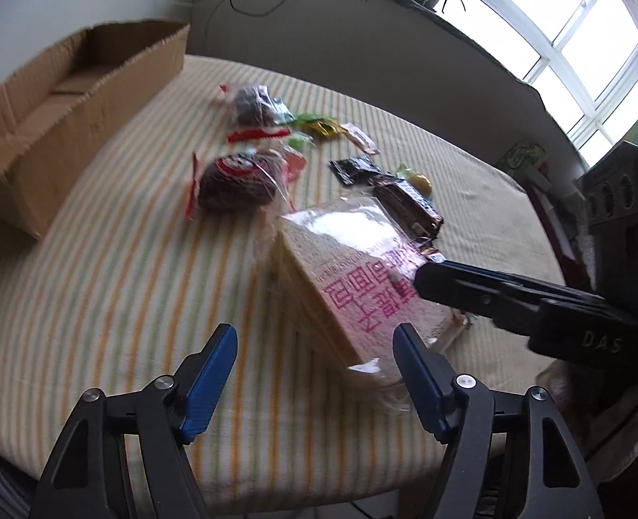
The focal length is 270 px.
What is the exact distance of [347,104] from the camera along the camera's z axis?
0.306m

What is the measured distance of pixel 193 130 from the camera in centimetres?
19.4

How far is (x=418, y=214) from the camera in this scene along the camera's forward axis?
0.721ft

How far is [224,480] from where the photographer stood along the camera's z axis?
93 mm

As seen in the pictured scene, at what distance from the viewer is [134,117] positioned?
0.177 metres

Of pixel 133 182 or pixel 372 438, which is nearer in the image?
pixel 372 438

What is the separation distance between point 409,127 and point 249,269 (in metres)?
0.314

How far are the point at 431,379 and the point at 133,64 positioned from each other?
9.99 inches

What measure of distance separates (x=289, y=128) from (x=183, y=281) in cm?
17.7

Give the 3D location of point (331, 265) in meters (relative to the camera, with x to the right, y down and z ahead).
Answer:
(0.006, 0.003, 0.131)

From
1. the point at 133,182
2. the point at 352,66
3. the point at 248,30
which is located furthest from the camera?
the point at 352,66

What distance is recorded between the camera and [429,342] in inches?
4.90

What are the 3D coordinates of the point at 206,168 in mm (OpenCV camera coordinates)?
(-66, -53, 144)

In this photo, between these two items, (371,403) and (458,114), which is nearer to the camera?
(371,403)

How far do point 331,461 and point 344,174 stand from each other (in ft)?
0.698

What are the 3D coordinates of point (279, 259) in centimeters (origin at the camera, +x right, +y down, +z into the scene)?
(-2.0, 0.0, 13.9)

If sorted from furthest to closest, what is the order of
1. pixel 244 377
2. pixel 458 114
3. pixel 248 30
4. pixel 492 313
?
pixel 458 114, pixel 248 30, pixel 244 377, pixel 492 313

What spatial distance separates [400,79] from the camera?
60.6 cm

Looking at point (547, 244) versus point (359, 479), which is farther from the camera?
point (547, 244)

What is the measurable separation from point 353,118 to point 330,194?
0.145 meters

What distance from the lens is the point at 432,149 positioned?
0.331 meters

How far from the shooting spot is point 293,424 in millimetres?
121
